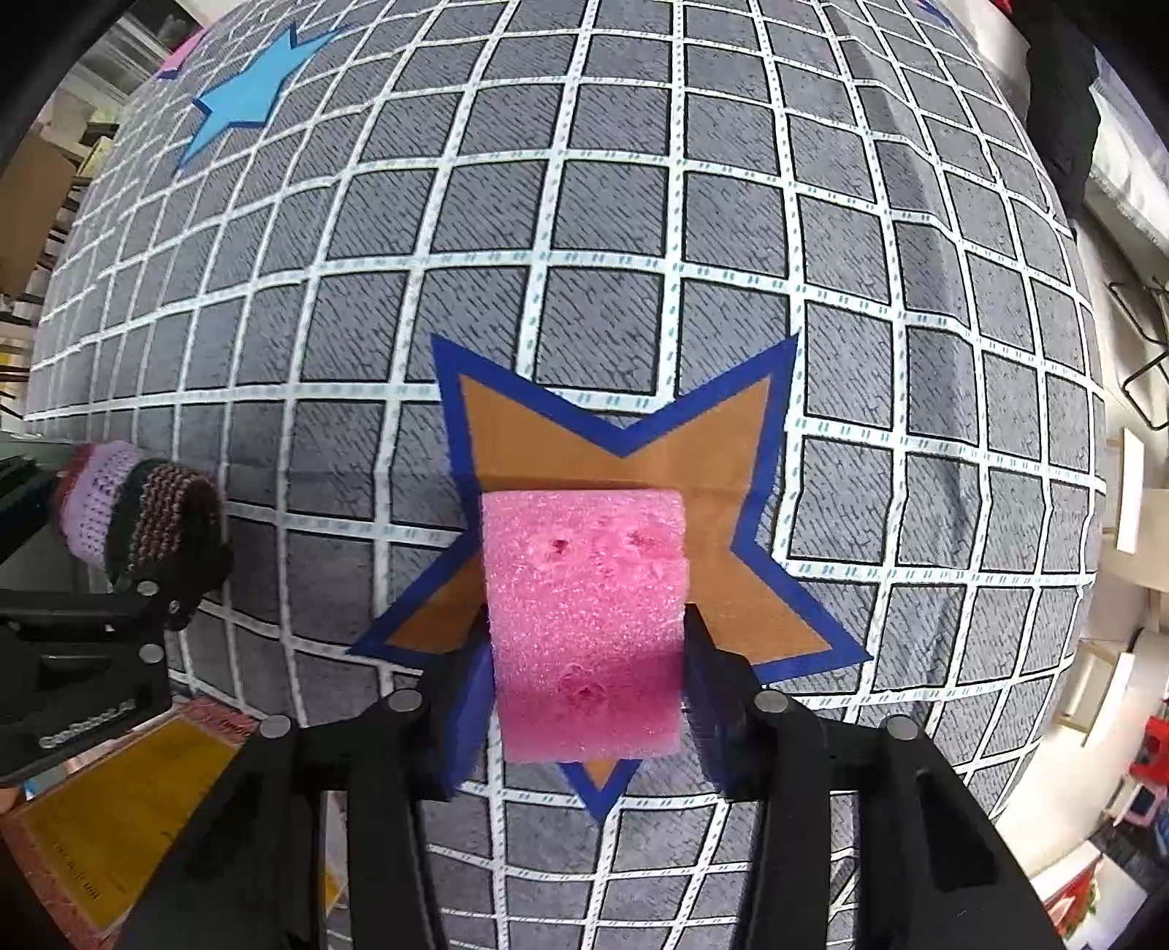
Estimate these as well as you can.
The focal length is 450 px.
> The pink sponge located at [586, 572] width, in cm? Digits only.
4.6
